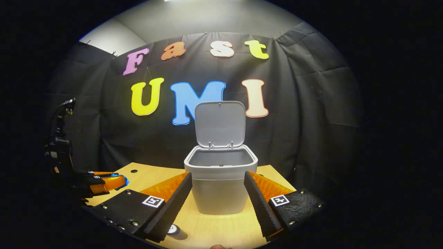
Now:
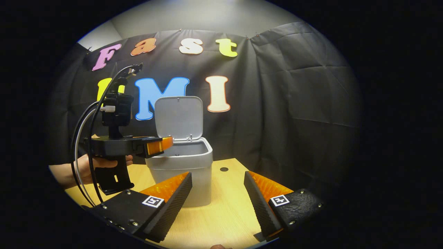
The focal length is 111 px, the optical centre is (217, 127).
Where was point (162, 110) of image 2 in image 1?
[203, 115]
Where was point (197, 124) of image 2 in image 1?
[239, 130]
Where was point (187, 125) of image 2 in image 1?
[228, 131]
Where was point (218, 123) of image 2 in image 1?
[256, 129]
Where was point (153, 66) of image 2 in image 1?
[186, 70]
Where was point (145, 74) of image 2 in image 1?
[180, 78]
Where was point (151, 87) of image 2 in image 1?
[188, 92]
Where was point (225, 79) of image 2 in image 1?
[261, 82]
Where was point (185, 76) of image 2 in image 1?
[221, 80]
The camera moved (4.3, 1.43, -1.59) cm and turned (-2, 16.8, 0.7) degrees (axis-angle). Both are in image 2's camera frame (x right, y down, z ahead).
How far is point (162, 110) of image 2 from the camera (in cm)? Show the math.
Match in image 1: (203, 115)
Lens distortion: too large to triangulate
Depth: about 40.6 cm
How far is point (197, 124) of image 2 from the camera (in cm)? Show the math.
Match in image 1: (239, 130)
Lens distortion: small
With the camera's turn undone = (239, 130) rotated by (2, -16.8, -0.7) degrees = (206, 126)
Disparity in x = 206 - 197 = 9 px, too small to triangulate
Depth: about 47.2 cm
